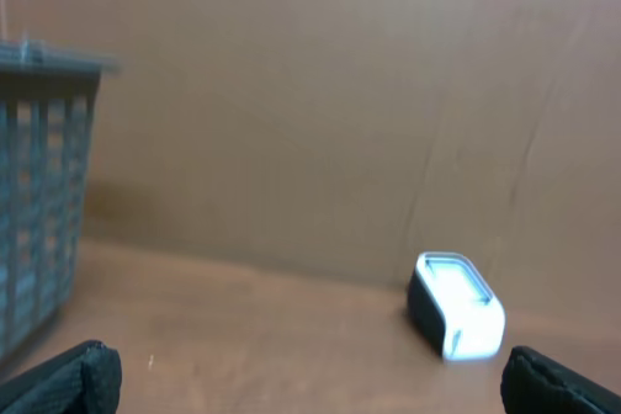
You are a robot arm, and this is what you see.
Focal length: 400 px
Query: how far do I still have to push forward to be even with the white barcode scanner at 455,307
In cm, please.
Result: approx. 32.2 centimetres
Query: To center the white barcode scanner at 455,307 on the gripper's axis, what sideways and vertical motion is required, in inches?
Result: 7.1 inches to the right and 9.2 inches down
